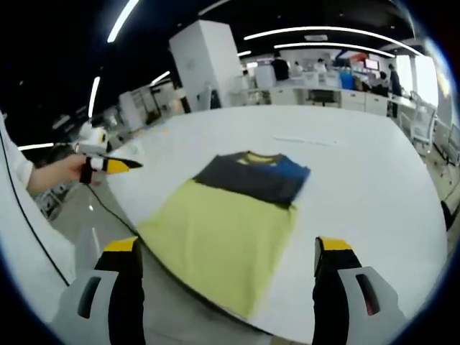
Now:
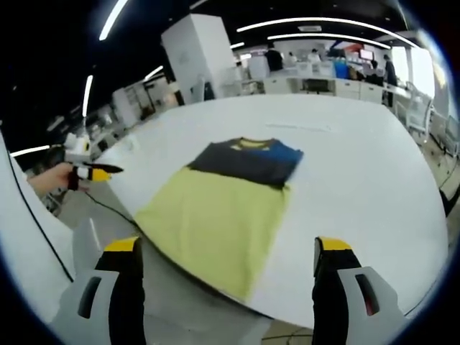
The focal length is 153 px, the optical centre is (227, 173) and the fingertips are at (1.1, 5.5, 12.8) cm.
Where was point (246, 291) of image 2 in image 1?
[249, 309]
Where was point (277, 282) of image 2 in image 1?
[280, 300]
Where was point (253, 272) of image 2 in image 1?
[257, 289]
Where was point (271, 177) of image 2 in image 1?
[277, 196]
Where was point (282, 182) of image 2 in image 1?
[289, 201]
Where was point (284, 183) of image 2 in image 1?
[291, 202]
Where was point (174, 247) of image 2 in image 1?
[178, 261]
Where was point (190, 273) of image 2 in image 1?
[193, 289]
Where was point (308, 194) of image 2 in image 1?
[314, 213]
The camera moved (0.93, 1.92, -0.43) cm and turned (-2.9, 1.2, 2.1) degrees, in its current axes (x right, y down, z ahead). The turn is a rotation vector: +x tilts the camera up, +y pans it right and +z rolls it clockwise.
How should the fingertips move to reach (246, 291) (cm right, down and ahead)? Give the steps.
In image 1: (249, 309)
Lens distortion: too large to triangulate
Estimated depth ≈ 17.5 cm
Right of the camera ≈ 2.8 cm
Down from the camera ≈ 17.5 cm
From the fingertips = (right, down, depth) - fingertips = (2.8, 17.5, 17.5) - (1.1, 5.5, 12.8) = (1.7, 12.0, 4.7) cm
If I closed now, would that point be between the fingertips? no
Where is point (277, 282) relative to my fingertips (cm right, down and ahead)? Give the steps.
In image 1: (280, 300)
Lens distortion: too large to triangulate
Estimated depth ≈ 17.8 cm
Right of the camera ≈ 7.5 cm
Down from the camera ≈ 16.4 cm
From the fingertips = (right, down, depth) - fingertips = (7.5, 16.4, 17.8) - (1.1, 5.5, 12.8) = (6.4, 10.9, 5.0) cm
If I closed now, would that point be between the fingertips? no
